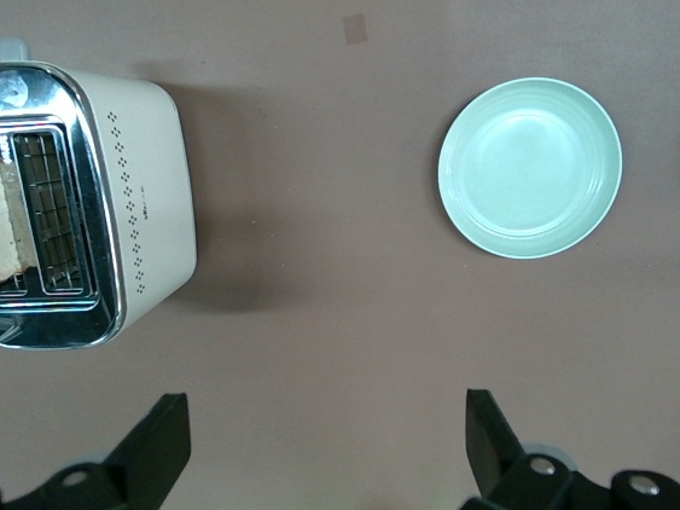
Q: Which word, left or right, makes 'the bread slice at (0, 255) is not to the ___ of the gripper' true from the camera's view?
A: right
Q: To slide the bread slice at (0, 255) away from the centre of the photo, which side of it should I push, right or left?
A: right
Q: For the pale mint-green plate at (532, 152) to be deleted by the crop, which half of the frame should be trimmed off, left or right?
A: right
